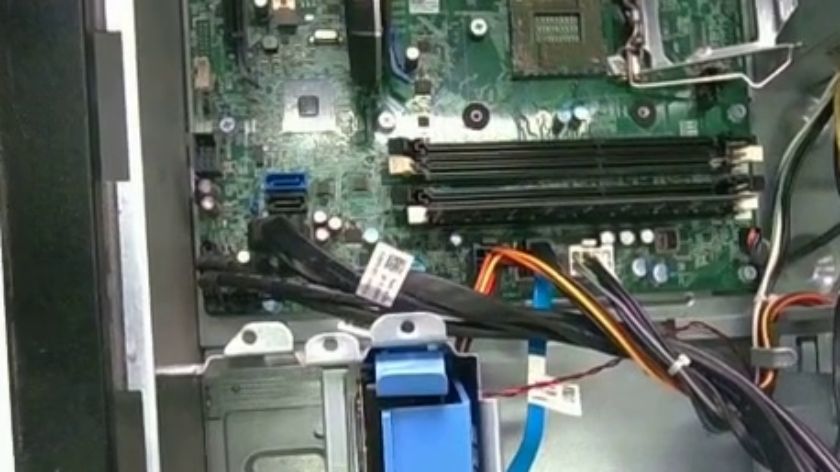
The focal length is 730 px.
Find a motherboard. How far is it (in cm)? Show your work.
Pixel: (417, 79)
Endpoints: (191, 96), (749, 96)
Span in pixels = 749 - 191 = 558 px
True span ≈ 24.2 cm
Depth = focal length · true span / span in pixels = 730 · 24.2 / 558 = 31.7 cm
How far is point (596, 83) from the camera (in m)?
0.318
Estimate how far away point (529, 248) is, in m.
0.299
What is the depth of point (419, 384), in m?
0.166
